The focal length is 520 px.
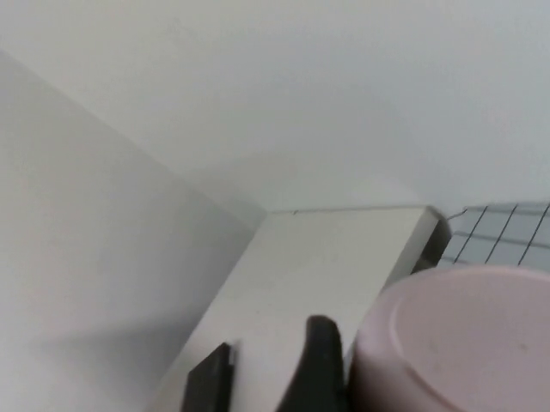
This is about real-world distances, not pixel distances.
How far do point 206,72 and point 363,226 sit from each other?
0.377 meters

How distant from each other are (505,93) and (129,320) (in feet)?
3.263

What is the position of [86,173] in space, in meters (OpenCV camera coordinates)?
(-0.410, -0.087, 1.178)

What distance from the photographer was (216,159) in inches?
40.84

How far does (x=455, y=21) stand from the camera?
1.461 feet

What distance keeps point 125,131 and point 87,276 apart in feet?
1.118

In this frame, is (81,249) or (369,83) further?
(81,249)

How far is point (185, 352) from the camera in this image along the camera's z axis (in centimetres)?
120.1

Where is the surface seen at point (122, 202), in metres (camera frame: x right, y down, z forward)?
(-0.342, -0.022, 1.220)

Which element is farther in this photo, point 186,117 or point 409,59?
point 186,117

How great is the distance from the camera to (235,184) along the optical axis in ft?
3.640

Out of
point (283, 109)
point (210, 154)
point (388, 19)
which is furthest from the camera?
point (210, 154)

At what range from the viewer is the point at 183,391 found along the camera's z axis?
3.547 ft

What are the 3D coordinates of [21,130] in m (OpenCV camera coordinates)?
(-0.523, -0.174, 1.114)

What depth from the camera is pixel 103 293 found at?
1204mm

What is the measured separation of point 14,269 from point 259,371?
0.591 meters

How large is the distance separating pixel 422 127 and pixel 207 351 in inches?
27.47

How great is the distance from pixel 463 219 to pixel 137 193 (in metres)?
0.775

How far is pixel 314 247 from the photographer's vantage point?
100.0 centimetres

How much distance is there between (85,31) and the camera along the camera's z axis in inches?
31.80

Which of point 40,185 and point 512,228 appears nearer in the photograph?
point 512,228

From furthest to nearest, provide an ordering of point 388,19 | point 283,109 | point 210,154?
point 210,154, point 283,109, point 388,19

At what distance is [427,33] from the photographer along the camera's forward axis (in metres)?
0.475
